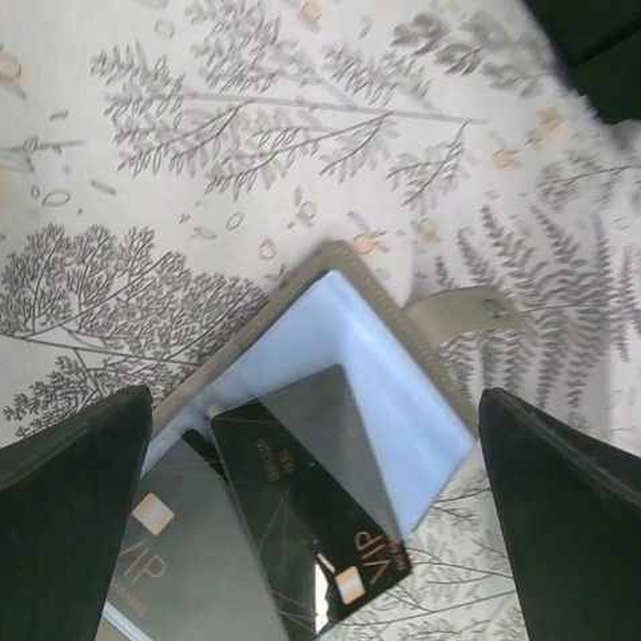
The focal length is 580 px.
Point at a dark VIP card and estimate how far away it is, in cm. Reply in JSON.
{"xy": [331, 553], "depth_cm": 20.1}
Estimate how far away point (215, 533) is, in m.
0.18
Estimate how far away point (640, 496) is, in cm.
8.0
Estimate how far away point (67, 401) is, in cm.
18.1
